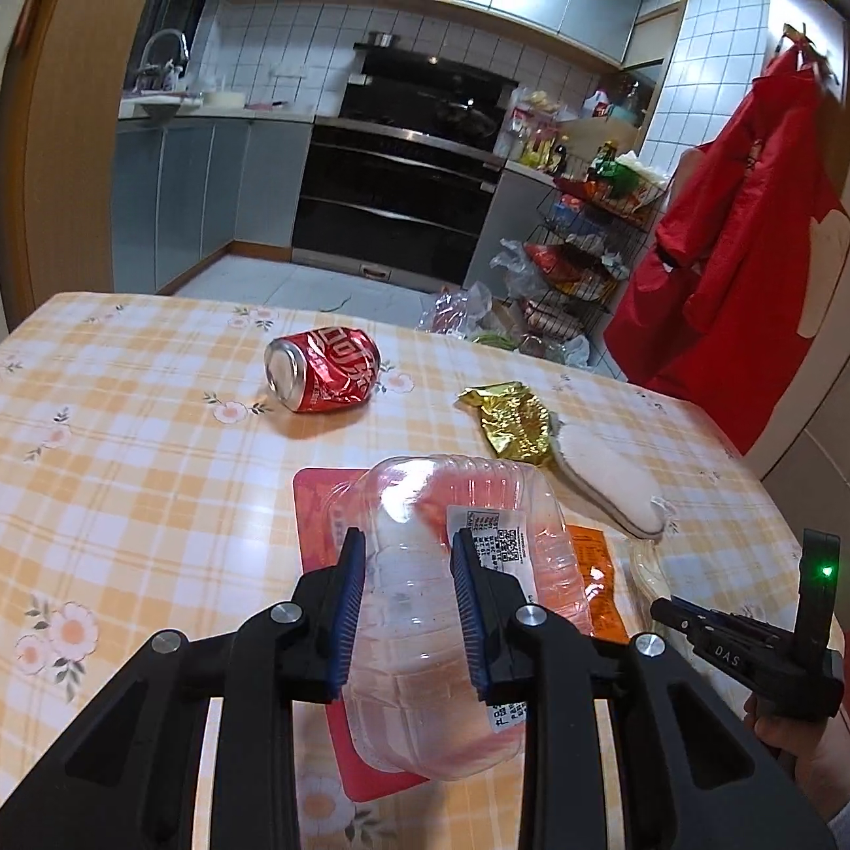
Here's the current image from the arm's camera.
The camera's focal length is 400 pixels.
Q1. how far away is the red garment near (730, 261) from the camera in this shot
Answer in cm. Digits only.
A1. 48.0

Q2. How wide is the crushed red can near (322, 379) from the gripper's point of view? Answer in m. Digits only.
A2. 0.107

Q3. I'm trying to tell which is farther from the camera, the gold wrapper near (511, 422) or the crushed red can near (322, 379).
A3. gold wrapper

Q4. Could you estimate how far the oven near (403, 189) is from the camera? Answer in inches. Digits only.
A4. 64.7

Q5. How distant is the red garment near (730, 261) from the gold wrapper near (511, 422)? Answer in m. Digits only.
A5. 0.550

